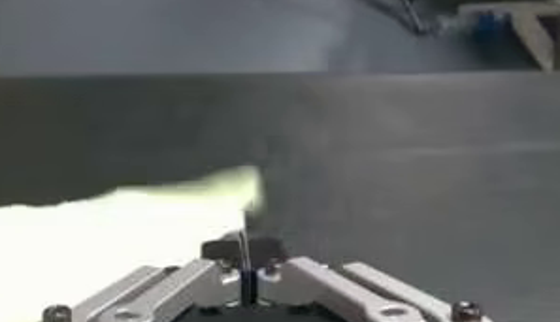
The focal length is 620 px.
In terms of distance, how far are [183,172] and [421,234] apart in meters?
0.12

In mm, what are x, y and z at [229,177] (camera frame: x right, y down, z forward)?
(-26, 8, 308)

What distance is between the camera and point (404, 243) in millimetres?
275

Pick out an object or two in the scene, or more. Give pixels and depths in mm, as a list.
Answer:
- fabric (193, 223): 285 mm

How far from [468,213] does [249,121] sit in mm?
122

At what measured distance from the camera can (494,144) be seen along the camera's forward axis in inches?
12.64

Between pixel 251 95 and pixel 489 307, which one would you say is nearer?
pixel 489 307

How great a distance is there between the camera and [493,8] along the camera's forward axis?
6.394ft

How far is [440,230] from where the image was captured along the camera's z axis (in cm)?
28.0

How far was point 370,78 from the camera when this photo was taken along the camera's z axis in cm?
36.9

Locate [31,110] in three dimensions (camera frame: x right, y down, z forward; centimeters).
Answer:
(-15.0, -3.0, 35.7)

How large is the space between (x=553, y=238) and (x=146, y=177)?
185 mm

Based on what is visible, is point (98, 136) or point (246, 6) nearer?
point (98, 136)

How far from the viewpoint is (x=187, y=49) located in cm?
195.6

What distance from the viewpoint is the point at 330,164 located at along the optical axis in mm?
313

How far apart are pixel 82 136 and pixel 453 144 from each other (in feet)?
0.65

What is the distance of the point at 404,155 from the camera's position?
318mm

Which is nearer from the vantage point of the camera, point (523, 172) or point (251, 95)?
point (523, 172)
